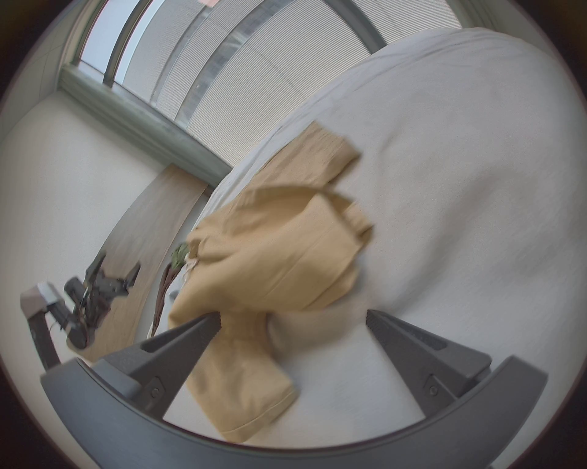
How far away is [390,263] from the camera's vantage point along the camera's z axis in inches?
3.07

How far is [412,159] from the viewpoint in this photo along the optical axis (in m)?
0.092

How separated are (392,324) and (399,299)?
18 mm

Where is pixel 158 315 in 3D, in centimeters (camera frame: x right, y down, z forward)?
(-42.5, 25.1, 37.1)

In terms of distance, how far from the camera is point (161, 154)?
0.989 meters

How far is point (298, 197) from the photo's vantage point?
0.145 m

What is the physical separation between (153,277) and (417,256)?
3.724 ft

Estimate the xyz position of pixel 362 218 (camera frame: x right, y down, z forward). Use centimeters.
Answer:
(4.5, -1.2, 10.0)

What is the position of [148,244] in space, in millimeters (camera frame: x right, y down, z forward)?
(-909, 57, 775)

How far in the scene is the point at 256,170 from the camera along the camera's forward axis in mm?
429

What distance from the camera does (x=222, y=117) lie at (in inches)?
38.20

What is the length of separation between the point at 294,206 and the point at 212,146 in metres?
1.380

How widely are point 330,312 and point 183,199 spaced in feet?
4.432

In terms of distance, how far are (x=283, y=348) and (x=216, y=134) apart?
1.426m

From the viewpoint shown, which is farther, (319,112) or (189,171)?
(189,171)

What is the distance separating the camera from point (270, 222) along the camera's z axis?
16.1 centimetres

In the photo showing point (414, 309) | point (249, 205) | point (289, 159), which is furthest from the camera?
point (289, 159)

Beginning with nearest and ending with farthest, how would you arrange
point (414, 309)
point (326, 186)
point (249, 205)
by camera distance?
point (414, 309), point (326, 186), point (249, 205)

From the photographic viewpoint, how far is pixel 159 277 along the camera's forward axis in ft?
2.525

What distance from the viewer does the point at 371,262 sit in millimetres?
86

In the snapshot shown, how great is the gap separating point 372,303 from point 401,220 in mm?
51

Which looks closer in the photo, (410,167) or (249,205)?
(410,167)

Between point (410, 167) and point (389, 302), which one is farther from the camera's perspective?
point (410, 167)
